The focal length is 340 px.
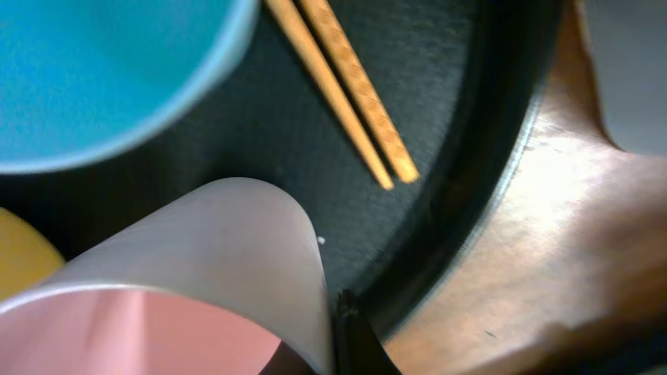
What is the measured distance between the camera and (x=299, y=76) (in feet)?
0.429

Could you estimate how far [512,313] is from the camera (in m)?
0.181

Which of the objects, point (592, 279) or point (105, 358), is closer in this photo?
point (105, 358)

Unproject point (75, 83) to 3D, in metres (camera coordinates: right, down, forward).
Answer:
(-0.093, -0.038, 0.120)

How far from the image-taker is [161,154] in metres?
0.132

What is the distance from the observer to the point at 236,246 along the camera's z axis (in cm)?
7.7

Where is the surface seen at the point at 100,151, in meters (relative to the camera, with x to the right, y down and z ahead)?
(-0.090, -0.014, 0.129)

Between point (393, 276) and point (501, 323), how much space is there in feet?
0.251

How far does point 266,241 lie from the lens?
8.7cm

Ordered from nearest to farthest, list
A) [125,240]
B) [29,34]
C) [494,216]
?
[125,240], [29,34], [494,216]

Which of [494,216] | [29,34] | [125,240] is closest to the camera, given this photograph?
[125,240]

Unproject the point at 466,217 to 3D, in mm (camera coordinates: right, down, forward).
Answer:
(55, 12, 142)

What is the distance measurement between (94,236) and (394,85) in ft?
0.449

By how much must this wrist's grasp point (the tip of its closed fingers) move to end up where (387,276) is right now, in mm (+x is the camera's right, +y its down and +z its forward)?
(25, 7, 61)

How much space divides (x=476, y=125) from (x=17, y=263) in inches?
7.01

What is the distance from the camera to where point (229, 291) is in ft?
0.202

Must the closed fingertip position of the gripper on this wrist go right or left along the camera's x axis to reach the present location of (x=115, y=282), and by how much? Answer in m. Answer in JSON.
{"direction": "left", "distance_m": 0.035}

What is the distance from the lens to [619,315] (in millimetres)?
191

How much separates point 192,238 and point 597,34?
6.59 inches

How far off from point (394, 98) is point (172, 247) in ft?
0.332

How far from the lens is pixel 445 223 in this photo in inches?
5.77

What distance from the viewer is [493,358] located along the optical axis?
188 millimetres

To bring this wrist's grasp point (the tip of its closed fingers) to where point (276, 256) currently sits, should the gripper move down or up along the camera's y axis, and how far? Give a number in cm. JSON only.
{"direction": "up", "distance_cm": 1.7}

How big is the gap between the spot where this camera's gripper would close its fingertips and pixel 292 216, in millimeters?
39

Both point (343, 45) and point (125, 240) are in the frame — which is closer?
point (125, 240)

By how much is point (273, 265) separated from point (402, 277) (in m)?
0.089
